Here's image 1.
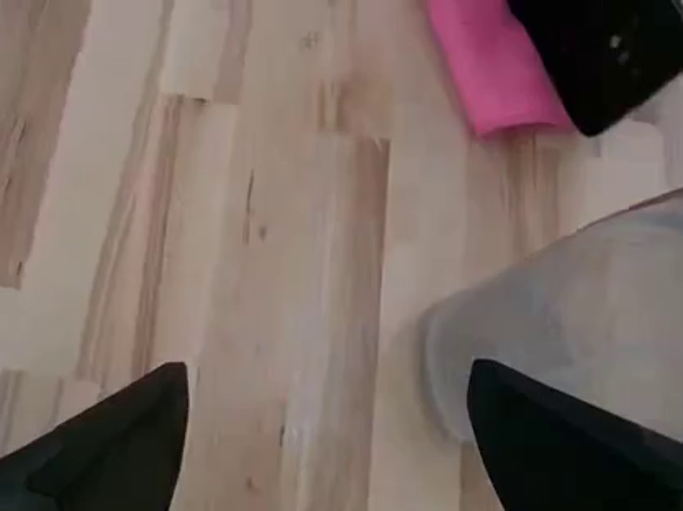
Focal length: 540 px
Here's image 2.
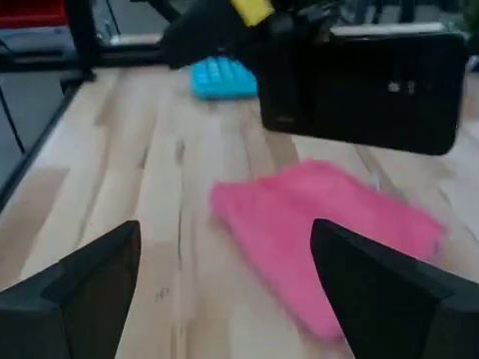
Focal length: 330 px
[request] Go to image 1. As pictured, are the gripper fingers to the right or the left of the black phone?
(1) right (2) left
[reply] (2) left
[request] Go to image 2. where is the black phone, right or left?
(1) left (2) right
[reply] (2) right
